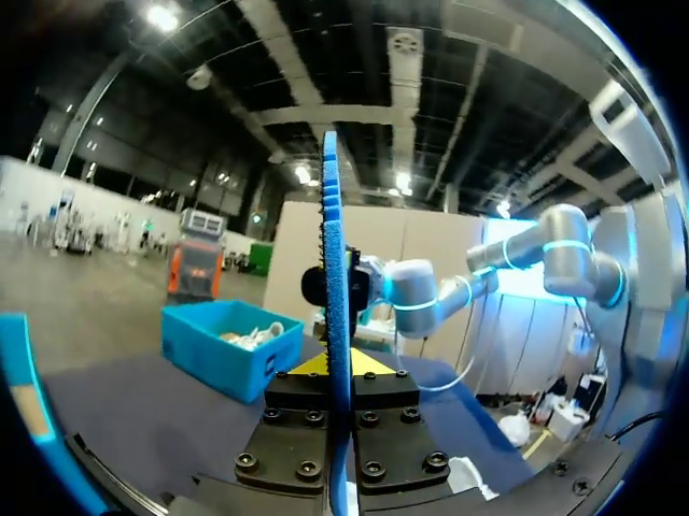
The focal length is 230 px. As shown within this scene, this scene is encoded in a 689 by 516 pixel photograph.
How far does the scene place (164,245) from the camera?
5.65 metres

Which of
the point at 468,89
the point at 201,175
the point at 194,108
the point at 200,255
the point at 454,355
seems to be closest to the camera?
the point at 454,355

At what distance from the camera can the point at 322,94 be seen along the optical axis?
4.60 metres

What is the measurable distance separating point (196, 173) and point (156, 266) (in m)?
3.33

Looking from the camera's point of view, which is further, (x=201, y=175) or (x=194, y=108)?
(x=201, y=175)

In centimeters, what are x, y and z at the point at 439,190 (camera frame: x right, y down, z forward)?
(350.4, -261.7, 740.2)

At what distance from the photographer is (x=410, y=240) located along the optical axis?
2255 mm

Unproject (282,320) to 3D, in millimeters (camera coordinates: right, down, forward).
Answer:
(-208, 200, 753)

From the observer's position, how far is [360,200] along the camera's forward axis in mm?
8135

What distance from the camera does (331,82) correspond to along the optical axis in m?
4.22

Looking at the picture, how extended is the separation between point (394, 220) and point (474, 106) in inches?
162.70

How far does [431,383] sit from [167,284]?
3314mm

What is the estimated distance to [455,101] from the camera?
12.116ft

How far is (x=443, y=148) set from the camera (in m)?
5.49

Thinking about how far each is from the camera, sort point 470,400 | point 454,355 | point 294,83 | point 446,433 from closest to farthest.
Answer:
point 446,433 → point 470,400 → point 454,355 → point 294,83

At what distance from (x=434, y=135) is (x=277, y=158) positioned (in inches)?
221.91

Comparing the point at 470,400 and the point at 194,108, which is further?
the point at 194,108

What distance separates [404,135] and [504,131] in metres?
2.71

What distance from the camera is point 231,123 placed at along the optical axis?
586.2 cm

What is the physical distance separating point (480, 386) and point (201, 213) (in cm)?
405.0

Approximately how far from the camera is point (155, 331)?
184.6 centimetres

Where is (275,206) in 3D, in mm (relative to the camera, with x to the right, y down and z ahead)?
(-2543, -2121, 8133)
